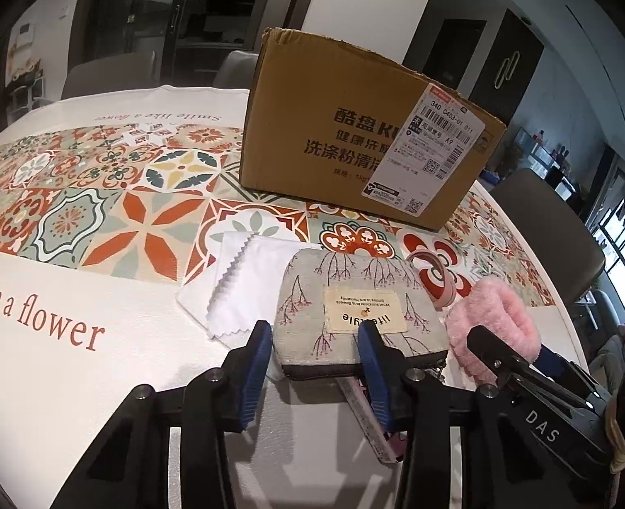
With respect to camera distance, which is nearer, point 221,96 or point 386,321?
point 386,321

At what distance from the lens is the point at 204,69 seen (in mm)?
2334

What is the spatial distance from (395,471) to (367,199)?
22.5 centimetres

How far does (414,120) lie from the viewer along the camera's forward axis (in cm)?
17.9

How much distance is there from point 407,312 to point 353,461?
0.299 feet

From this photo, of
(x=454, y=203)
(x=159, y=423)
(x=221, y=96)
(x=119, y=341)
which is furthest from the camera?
(x=221, y=96)

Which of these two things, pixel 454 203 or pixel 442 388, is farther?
pixel 454 203

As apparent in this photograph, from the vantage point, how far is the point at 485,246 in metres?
0.30

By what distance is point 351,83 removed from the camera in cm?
15.9

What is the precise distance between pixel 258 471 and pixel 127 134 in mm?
410

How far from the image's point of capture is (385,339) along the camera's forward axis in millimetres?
122

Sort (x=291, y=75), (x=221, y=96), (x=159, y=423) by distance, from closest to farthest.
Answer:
(x=159, y=423) → (x=291, y=75) → (x=221, y=96)

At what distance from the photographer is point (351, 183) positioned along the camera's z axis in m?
0.23

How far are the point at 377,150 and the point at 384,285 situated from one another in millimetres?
120

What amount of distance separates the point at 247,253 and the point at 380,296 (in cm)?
9.5

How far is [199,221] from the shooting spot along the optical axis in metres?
0.19

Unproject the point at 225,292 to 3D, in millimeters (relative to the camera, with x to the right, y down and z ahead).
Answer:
(-54, 23, 151)

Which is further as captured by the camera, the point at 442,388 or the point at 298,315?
the point at 298,315

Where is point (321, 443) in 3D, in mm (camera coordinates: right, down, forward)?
(4, 97, 106)

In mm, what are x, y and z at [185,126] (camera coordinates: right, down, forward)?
(-190, -194, 315)

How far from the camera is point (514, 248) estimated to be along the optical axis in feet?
1.13

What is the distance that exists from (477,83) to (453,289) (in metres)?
2.68

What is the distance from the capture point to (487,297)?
0.15m
